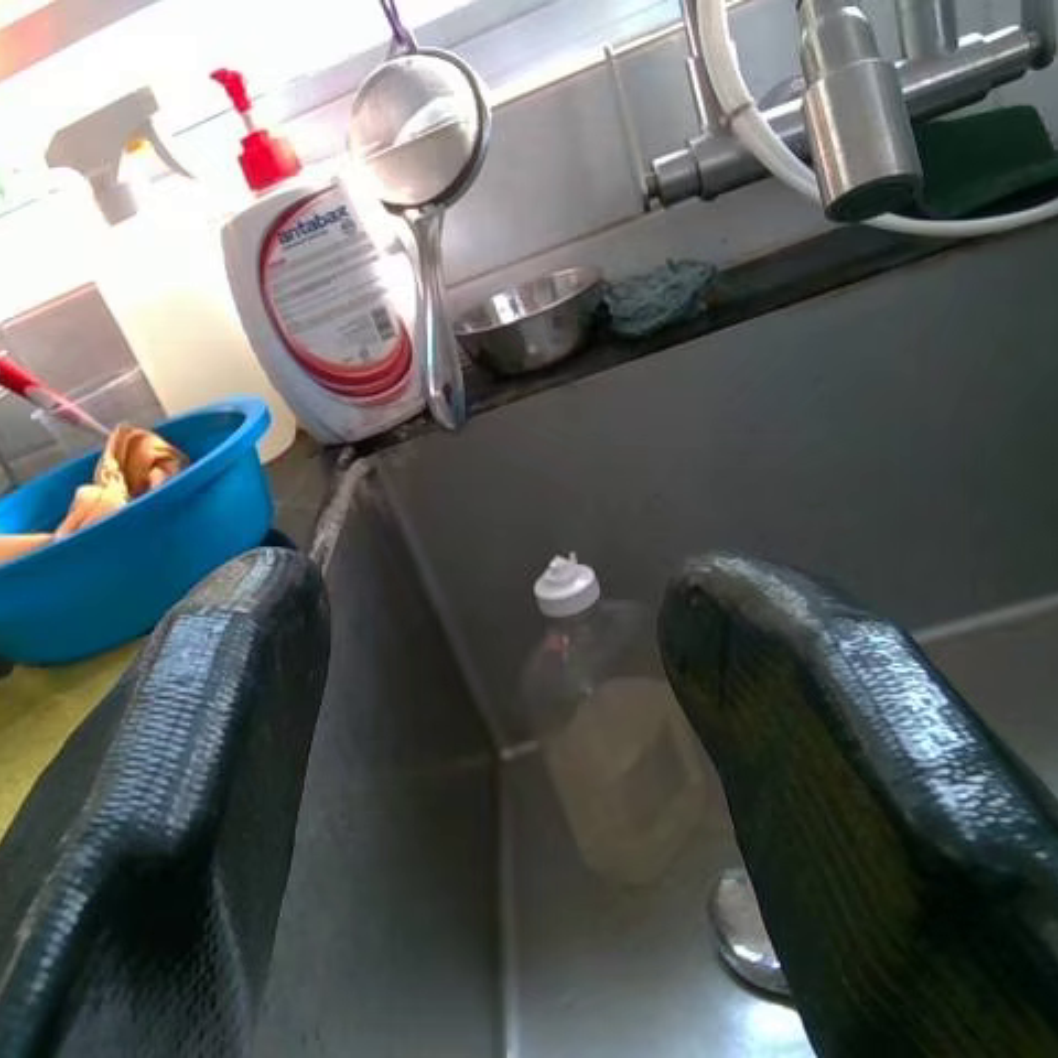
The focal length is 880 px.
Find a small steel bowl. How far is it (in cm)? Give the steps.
Position in the image: (532, 325)
Opposite edges: (467, 350), (601, 299)
Size in pixels = sqrt((601 - 467)^2 + (350 - 299)^2) = 143 px
Physical size: about 7.5 cm
Distance from the camera = focal length * physical size / size in pixels = 880 * 7.5 / 143 = 46.2 cm
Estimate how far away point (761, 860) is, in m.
0.08
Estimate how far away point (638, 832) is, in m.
0.43
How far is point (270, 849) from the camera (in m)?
0.07
